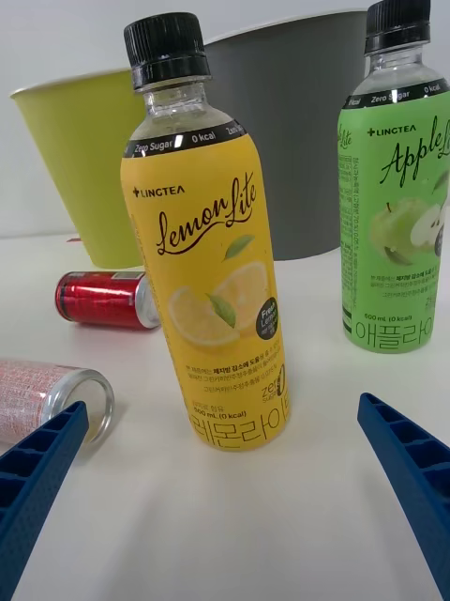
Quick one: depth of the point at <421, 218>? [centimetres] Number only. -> 21.1
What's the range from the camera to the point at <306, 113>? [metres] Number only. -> 0.352
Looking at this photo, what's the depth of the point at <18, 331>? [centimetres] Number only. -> 39.6
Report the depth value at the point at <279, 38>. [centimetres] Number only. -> 31.6
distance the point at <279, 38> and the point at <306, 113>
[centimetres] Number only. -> 6.6
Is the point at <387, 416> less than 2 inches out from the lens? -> no
